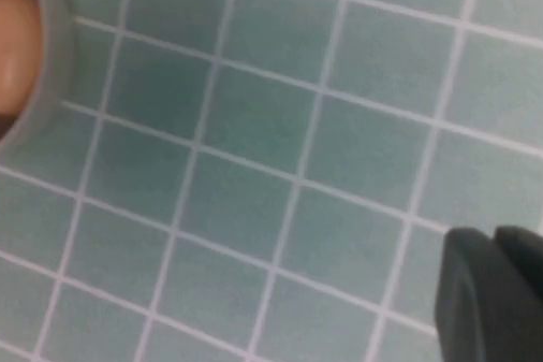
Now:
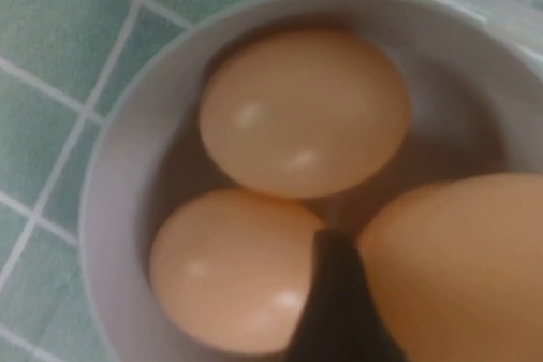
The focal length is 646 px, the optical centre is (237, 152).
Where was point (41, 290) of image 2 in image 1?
out of view
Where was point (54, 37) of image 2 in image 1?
out of view
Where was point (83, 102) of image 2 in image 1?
out of view
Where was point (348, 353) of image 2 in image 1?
on the gripper
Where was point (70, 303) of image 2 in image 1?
out of view
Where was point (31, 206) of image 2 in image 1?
out of view
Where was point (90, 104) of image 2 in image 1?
out of view
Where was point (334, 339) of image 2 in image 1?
on the gripper
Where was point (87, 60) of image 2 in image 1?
out of view
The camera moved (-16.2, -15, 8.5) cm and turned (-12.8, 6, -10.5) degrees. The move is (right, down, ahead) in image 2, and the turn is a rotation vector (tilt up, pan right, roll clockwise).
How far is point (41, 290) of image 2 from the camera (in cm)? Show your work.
In image 1: out of view, so can't triangulate
Depth ~ 22.6 cm
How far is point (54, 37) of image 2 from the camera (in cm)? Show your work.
In image 1: out of view, so can't triangulate
Depth ~ 20.6 cm
